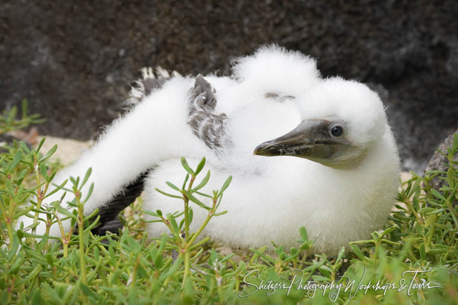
<question>Depth of the plant stem located at x=80, y=239 from the viewer? Answer in cm. Reply in plain English.</question>
<answer>About 85.3 cm.</answer>
